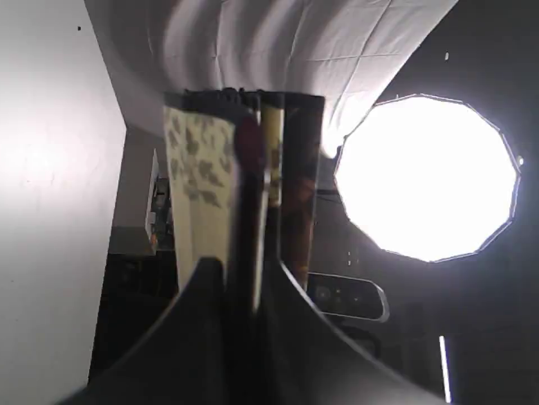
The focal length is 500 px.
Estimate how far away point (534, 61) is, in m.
3.859
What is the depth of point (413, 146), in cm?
333.0
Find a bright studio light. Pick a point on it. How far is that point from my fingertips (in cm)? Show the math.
Where the fingertips would meet: pixel (235, 295), depth ≈ 12.2 cm
Bright studio light: pixel (426, 172), depth ≈ 334.5 cm
Forward = object depth - fingertip depth = 334.5 - 12.2 = 322.3 cm
Right of the fingertips ≈ 131.0 cm
Down from the fingertips ≈ -3.3 cm
Total distance = √(forward² + right² + down²) = √(322.3² + 131.0² + (-3.3)²) = 347.9 cm
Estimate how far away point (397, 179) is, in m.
3.374
